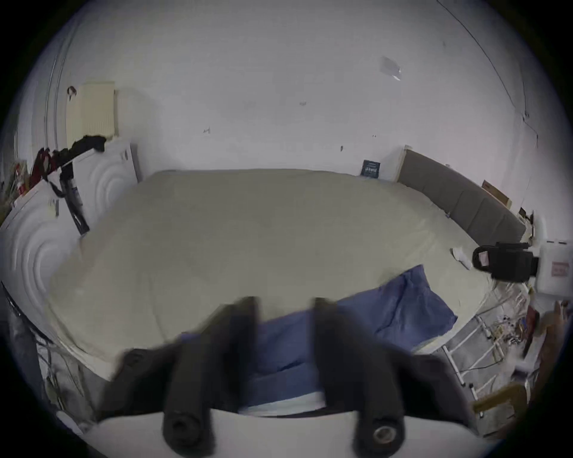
closer one (the spot at pixel [169, 142], the spot at pixel [392, 332])	The spot at pixel [392, 332]
deeper object, the spot at pixel [256, 140] vs the spot at pixel [400, 173]	The spot at pixel [400, 173]
direct distance the spot at pixel [324, 184]–the spot at pixel [296, 182]	16.2 centimetres
camera-to-spot at pixel [386, 109] distance	95.8 centimetres
the spot at pixel [400, 173] → the spot at pixel [256, 140] length	121.0 centimetres
point-to-point distance the spot at pixel [386, 109]–the spot at pixel [392, 332]	145.8 centimetres
lens-to-spot at pixel [296, 182] distance	89.6 centimetres
